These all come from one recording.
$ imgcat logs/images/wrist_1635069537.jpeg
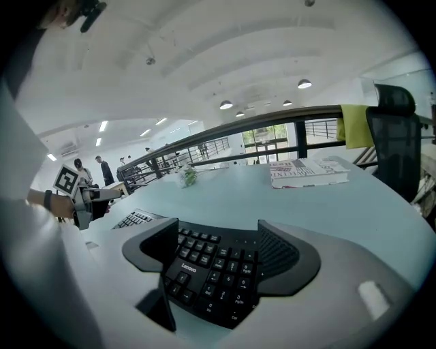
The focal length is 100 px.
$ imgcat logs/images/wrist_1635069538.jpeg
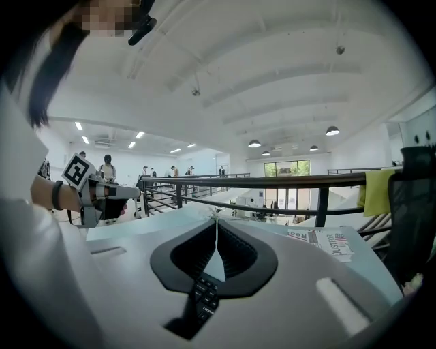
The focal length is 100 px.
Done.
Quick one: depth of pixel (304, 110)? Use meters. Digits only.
3.11
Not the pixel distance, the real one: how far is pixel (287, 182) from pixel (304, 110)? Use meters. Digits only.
4.71
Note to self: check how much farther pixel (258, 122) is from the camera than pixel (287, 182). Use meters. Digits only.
3.87
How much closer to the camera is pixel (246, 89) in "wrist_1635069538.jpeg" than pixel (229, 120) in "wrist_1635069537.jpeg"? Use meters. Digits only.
3.92
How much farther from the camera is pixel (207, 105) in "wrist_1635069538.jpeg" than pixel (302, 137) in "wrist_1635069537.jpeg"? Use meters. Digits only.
2.99
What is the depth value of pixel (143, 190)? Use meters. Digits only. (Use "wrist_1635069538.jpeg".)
2.01
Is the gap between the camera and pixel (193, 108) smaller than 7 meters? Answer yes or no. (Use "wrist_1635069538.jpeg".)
yes
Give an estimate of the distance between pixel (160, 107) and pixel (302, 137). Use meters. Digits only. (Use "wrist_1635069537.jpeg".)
4.23
